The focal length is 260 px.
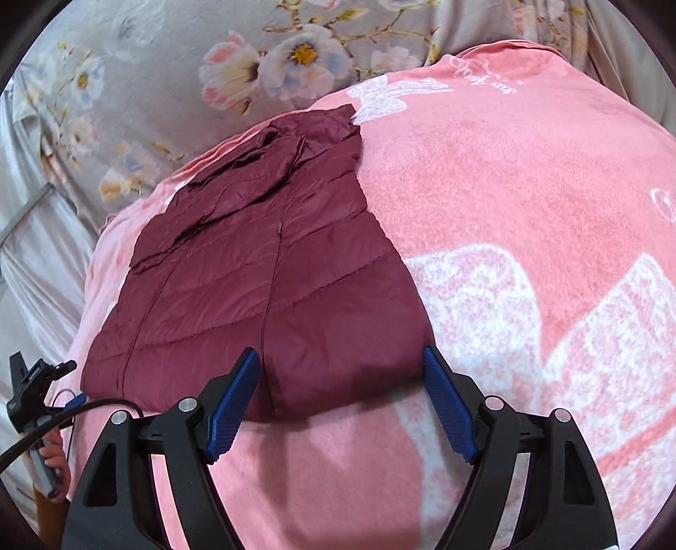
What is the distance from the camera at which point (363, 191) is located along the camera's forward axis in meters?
0.23

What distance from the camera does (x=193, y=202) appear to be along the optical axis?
407 mm

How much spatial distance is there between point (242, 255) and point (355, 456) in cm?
19.4

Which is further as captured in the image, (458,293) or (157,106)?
(157,106)

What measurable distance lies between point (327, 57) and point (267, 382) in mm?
680

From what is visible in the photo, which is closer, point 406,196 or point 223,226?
point 406,196

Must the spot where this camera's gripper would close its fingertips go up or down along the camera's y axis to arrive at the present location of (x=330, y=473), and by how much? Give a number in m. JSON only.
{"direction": "down", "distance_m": 0.057}

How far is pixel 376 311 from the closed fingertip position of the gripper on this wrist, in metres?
0.03

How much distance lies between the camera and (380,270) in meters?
0.15

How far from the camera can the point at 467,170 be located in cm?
19.4

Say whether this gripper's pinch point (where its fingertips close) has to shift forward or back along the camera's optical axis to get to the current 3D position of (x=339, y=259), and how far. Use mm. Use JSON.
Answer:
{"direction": "forward", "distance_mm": 45}

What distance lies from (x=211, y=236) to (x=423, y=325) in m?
0.28

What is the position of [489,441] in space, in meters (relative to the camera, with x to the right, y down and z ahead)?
(0.042, 0.044, 0.054)

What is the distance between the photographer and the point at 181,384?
6.20 inches

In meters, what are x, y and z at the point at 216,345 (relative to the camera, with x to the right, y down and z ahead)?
(-0.085, 0.043, 0.166)

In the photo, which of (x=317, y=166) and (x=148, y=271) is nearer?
(x=317, y=166)

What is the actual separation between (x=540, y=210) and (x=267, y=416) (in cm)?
22.1

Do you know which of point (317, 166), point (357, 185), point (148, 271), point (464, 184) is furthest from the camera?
point (148, 271)

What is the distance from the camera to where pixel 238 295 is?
195mm

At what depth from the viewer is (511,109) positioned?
238 millimetres

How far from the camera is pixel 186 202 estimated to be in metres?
0.43

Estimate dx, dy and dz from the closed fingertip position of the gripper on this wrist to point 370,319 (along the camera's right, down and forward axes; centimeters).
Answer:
(1.5, -1.8, 0.3)

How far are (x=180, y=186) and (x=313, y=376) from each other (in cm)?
77.7

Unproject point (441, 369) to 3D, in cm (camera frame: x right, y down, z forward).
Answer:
(4.1, 3.4, 9.4)

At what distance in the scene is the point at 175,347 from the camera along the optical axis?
18.6cm

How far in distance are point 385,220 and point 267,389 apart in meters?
0.14

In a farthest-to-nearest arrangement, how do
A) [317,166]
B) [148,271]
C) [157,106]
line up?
[157,106], [148,271], [317,166]
